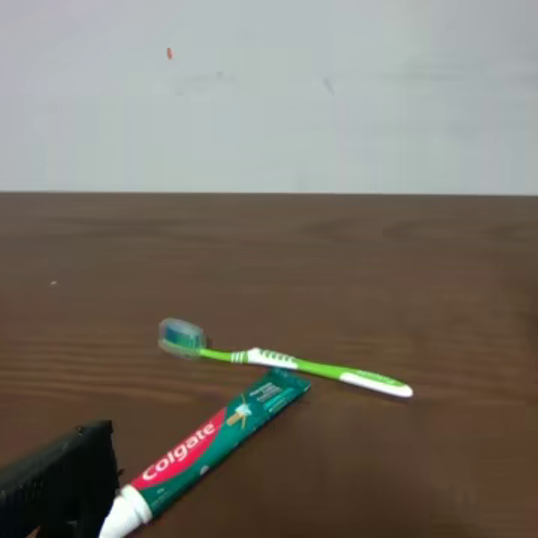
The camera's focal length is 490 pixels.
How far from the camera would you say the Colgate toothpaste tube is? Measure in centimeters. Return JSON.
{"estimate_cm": 25.6}
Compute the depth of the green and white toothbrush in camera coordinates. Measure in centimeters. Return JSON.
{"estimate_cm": 35.6}
